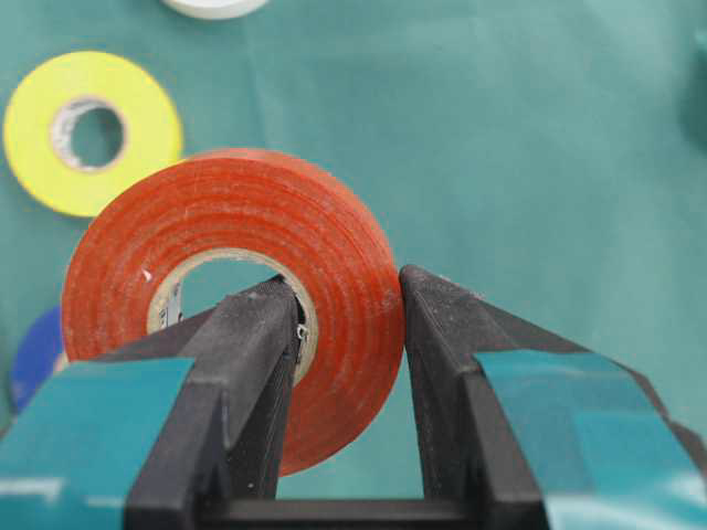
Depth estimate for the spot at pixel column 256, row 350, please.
4.1in
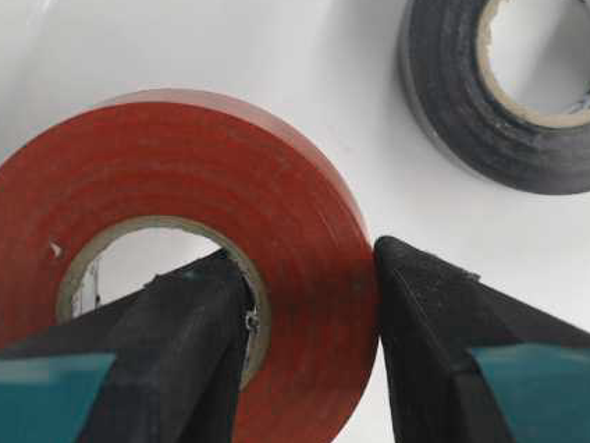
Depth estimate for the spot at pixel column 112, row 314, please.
4.8in
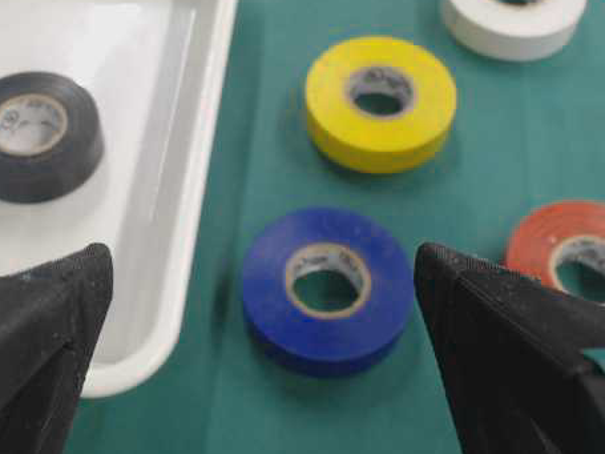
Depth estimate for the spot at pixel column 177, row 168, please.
15.1in
